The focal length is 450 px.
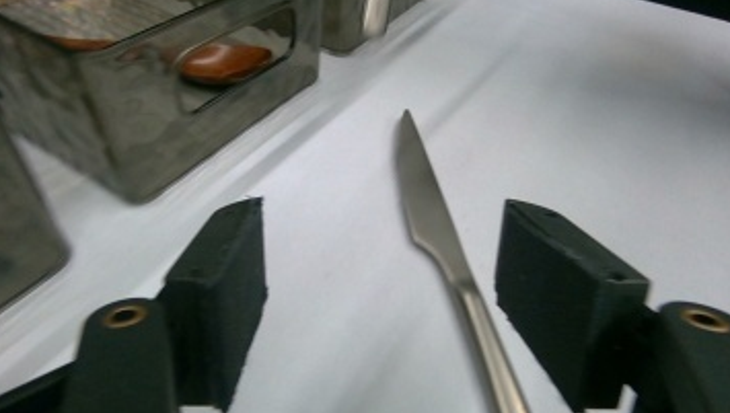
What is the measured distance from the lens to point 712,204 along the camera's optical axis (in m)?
0.251

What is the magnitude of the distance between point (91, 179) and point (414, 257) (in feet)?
0.524

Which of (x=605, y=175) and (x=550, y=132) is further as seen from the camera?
(x=550, y=132)

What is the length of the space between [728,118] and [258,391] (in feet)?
1.150

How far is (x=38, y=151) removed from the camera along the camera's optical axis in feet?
0.722

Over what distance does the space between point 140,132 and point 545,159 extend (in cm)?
21.4

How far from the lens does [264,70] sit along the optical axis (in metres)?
0.236

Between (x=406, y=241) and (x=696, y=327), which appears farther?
(x=406, y=241)

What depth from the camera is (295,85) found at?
0.270 meters

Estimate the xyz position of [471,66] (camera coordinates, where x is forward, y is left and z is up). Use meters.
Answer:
(0.325, -0.077, 0.101)

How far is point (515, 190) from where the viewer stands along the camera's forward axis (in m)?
0.241

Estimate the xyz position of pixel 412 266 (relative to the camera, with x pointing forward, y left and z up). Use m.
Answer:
(0.199, -0.021, -0.026)

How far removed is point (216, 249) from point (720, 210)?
0.278m

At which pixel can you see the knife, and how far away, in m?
(436, 235), 0.207 m

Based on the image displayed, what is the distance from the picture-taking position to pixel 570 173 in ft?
0.840

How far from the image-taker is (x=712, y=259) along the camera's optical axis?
0.223m

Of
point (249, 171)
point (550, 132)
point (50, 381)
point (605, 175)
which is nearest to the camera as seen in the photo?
point (50, 381)

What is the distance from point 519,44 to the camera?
0.357 meters
